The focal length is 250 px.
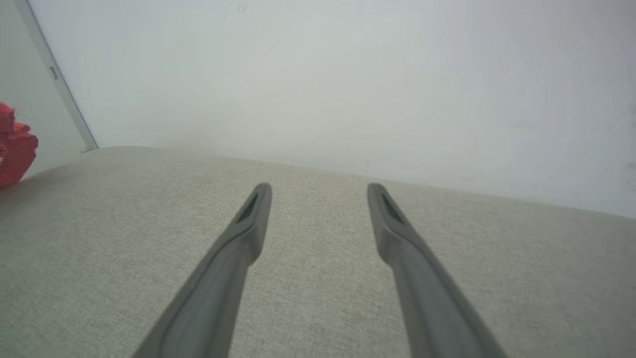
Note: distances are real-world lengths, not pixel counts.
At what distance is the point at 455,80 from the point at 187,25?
22.31 inches

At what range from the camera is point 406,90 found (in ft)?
1.48

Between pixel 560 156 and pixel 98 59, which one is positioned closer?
pixel 560 156

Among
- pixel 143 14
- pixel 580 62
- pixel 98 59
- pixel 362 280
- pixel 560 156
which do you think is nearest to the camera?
pixel 362 280

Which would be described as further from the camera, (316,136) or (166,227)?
(316,136)

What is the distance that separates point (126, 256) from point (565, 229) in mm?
509

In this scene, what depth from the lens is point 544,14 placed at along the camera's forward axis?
338 millimetres

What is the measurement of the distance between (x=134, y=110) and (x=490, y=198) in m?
0.91

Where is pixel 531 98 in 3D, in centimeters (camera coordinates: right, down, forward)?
(36.4, -13.1, 39.5)

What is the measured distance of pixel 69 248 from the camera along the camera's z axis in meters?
0.26

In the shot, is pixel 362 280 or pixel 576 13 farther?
pixel 576 13

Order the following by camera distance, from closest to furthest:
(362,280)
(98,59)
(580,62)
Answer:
(362,280) < (580,62) < (98,59)

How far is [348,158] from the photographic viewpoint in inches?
22.06

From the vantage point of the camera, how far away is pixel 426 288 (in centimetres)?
6.3

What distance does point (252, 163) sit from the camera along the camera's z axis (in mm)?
454

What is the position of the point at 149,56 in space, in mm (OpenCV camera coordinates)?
(-421, -301, 597)

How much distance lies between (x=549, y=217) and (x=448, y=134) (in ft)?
0.71

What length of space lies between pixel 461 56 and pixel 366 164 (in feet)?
0.87

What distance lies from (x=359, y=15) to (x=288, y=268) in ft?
1.39

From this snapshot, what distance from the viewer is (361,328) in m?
0.19

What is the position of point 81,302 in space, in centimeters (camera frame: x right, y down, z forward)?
(-21.6, 11.6, 20.9)

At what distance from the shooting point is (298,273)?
23.1 cm

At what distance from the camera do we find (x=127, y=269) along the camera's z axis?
0.781 ft
